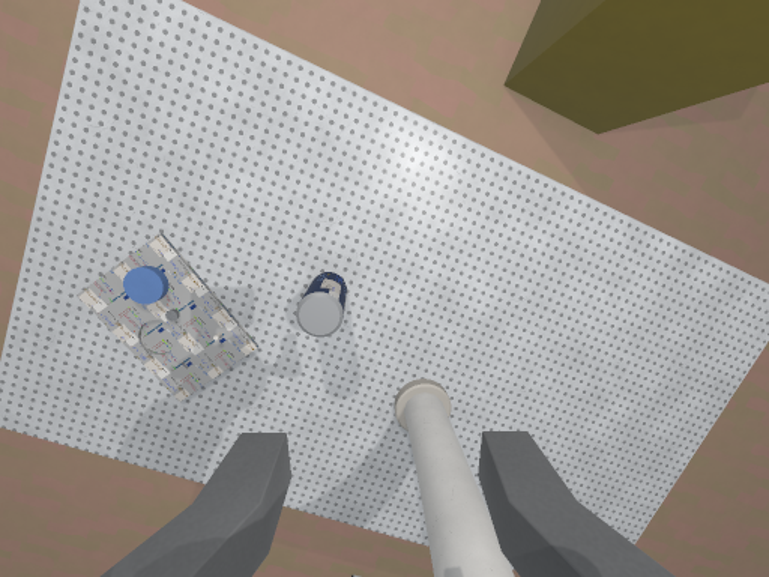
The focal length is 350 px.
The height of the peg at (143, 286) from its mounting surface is 1.5 cm.
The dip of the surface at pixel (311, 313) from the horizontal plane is 0°.
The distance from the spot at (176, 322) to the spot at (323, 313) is 26.0 cm.
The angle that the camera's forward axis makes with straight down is 14°.
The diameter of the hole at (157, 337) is 5.4 cm.
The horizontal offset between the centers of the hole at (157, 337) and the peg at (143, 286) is 8.0 cm.
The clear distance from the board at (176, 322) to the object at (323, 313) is 11.1 cm.
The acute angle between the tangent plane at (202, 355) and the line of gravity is 90°.
